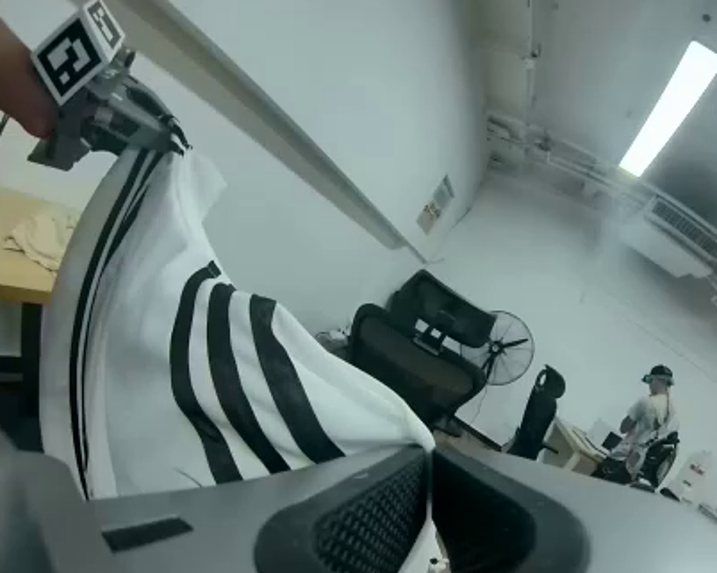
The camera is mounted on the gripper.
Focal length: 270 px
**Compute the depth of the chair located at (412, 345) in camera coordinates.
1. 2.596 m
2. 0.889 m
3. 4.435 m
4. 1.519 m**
2

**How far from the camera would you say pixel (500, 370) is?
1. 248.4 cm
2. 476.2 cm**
1

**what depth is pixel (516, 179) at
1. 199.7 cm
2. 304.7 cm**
2

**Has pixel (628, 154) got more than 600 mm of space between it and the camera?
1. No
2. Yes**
2

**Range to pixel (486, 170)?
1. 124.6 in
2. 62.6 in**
1

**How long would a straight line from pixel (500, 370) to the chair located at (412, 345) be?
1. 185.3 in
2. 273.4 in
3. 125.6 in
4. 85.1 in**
4

